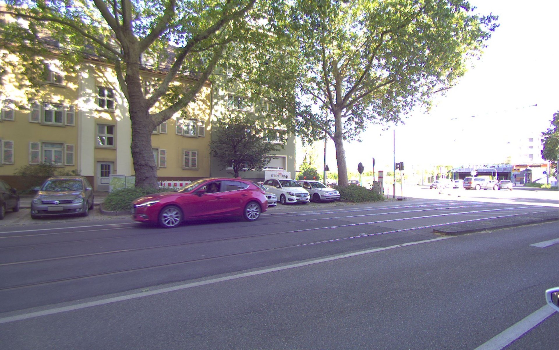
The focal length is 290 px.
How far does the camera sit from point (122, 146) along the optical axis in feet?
78.2

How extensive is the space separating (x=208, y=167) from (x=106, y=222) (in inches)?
758

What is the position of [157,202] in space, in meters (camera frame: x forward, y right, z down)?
(8.88, -3.84, 0.76)

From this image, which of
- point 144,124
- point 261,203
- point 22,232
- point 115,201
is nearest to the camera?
point 22,232

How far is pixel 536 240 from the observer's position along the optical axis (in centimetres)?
687

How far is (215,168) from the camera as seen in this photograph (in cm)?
2791

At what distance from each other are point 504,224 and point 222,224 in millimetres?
8769

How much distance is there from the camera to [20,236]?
6795 millimetres

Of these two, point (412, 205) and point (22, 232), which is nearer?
point (22, 232)

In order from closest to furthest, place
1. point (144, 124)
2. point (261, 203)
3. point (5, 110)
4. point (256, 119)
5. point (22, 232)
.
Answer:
point (22, 232)
point (261, 203)
point (144, 124)
point (5, 110)
point (256, 119)

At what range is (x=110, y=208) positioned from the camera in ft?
39.6

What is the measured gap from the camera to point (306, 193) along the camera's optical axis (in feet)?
59.0

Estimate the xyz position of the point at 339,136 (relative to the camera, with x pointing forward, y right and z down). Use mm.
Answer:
(22779, 4554, -3108)

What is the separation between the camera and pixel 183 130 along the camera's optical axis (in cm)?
3139

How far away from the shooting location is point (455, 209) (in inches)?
523

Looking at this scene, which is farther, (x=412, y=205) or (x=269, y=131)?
(x=269, y=131)

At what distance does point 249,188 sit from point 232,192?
26.1 inches

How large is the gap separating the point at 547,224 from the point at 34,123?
29.6m

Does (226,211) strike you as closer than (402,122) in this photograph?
Yes

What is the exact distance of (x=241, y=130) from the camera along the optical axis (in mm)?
24433

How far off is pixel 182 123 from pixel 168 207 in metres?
20.1

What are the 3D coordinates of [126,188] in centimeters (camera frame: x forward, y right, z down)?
(1370, -741, 52)

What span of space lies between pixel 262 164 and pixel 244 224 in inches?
891
